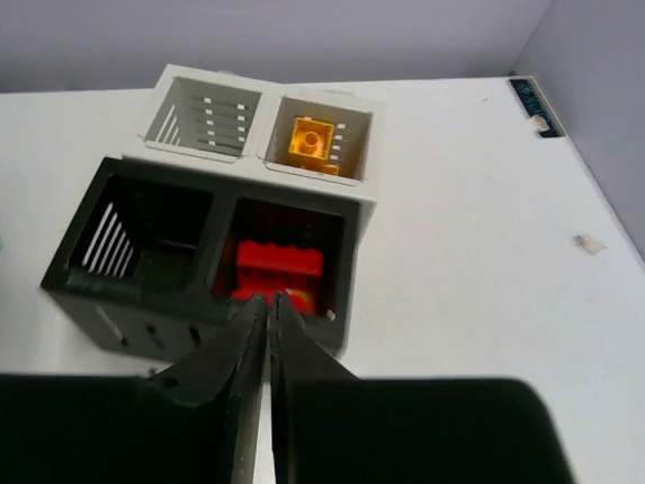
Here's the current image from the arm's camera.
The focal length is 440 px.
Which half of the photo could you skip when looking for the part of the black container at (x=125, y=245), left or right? Right
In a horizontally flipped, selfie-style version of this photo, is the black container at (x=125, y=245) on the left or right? Right
